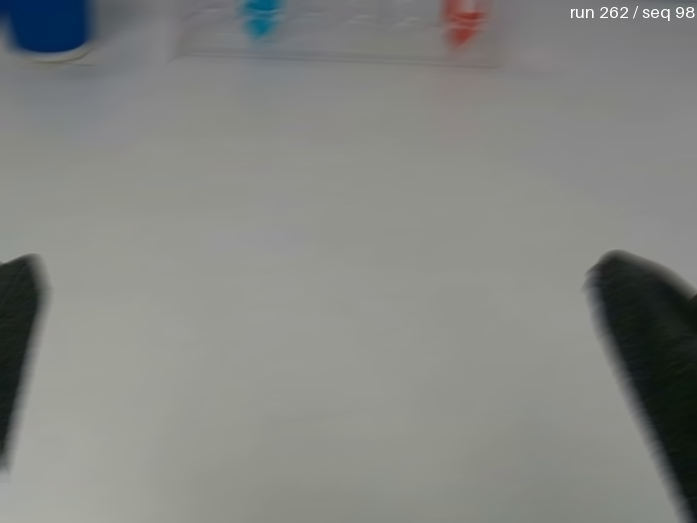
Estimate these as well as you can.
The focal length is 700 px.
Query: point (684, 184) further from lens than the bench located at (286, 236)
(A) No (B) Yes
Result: B
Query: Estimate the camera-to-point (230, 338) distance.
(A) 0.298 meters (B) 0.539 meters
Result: A
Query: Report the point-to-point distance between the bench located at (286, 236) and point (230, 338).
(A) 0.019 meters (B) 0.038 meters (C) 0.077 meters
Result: C
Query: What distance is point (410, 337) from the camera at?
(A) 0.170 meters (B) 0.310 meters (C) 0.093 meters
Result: B
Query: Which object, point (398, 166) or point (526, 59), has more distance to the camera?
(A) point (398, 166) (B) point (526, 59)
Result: B
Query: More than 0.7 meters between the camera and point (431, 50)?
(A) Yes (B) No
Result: B
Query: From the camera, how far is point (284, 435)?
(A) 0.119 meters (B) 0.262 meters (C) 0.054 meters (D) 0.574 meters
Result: B
